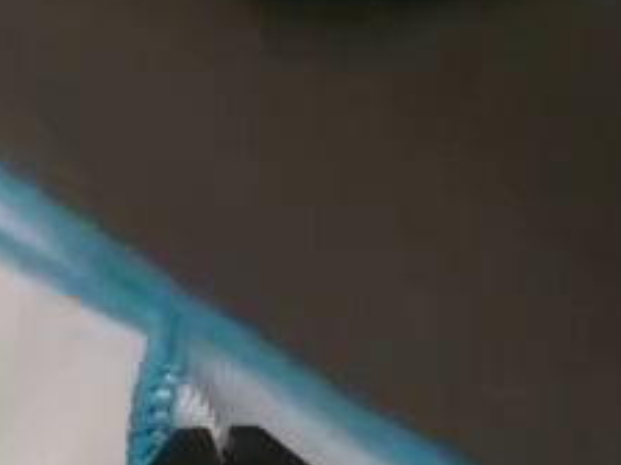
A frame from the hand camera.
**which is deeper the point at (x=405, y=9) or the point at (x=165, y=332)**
point at (x=405, y=9)

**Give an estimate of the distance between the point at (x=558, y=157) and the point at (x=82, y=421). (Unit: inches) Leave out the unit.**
4.4

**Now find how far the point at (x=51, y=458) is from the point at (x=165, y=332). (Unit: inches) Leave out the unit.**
1.4

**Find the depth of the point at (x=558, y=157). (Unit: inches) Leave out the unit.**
7.9

